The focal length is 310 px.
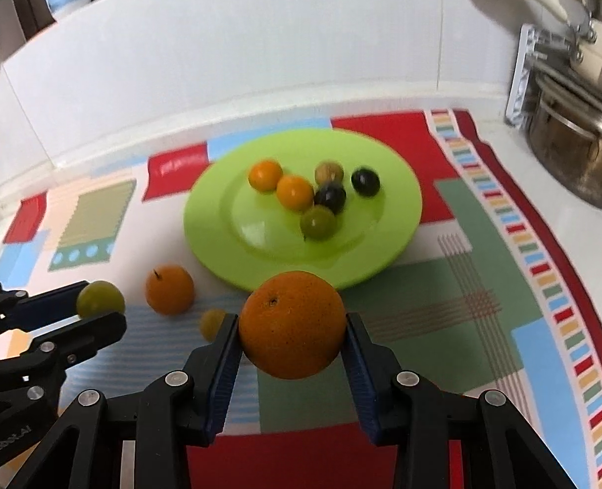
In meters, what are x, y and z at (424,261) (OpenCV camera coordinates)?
(0.100, 0.014, 0.233)

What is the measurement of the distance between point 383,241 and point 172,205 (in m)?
0.225

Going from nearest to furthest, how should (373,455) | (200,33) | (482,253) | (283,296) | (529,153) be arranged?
(283,296) < (373,455) < (482,253) < (200,33) < (529,153)

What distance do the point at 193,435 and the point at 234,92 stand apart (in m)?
0.362

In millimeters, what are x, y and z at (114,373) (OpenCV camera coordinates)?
(-146, 103, 192)

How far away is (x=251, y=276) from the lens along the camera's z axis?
0.221 meters

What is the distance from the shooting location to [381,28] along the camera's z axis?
0.284 metres

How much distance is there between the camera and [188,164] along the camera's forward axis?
346 mm

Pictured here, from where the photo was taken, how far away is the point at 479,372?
0.169m

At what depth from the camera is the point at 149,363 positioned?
198mm

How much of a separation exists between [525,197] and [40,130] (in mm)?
642

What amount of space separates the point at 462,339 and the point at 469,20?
376mm

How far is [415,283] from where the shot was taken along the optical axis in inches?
8.71

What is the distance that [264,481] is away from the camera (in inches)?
5.59

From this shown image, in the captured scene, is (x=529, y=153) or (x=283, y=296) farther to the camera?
(x=529, y=153)

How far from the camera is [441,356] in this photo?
0.182 meters

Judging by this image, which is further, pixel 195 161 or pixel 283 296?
pixel 195 161

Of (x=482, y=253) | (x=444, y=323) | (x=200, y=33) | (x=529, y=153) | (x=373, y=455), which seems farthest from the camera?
(x=529, y=153)

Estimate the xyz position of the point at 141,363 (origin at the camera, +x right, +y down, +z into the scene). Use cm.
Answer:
(-12.1, 9.2, 19.8)

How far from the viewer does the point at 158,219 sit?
301 millimetres

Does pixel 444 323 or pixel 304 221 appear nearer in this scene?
pixel 444 323

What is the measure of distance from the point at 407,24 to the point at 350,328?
0.359 m

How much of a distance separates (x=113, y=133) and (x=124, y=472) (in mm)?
396
